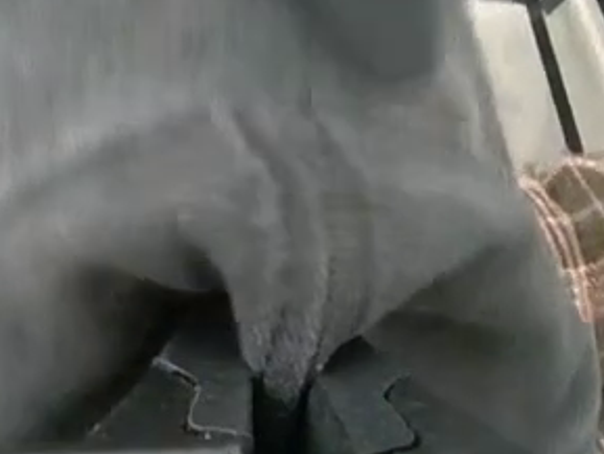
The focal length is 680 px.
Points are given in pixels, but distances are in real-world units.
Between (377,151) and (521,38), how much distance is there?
92.06 inches

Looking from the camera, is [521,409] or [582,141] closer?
[521,409]

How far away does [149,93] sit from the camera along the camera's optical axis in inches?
3.30

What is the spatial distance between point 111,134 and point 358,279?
35mm

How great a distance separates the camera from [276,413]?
8.1 cm

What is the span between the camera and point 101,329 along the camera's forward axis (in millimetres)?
85

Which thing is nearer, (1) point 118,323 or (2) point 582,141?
(1) point 118,323

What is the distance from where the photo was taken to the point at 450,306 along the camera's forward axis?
9.7 centimetres

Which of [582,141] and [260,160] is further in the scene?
[582,141]

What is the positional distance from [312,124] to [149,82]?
2.1cm

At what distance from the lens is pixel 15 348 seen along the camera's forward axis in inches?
3.30

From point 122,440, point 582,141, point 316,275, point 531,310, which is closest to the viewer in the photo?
point 122,440

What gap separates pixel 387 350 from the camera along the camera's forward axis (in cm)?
9.5

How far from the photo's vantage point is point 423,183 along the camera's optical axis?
9.0 centimetres

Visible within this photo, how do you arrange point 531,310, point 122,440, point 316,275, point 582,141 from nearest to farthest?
point 122,440 < point 316,275 < point 531,310 < point 582,141

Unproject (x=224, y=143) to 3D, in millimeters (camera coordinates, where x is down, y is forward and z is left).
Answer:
(-10, 82, 10)

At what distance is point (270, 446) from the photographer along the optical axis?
0.084 m

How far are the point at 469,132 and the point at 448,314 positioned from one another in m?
0.026

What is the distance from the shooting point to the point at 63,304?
82 millimetres

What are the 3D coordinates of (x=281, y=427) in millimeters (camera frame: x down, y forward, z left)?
(24, 83, 3)

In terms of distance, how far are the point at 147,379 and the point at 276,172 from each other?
28mm

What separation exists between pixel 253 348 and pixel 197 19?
0.043m

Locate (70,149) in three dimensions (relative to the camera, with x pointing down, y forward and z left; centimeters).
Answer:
(-1.0, 8.2, 2.9)
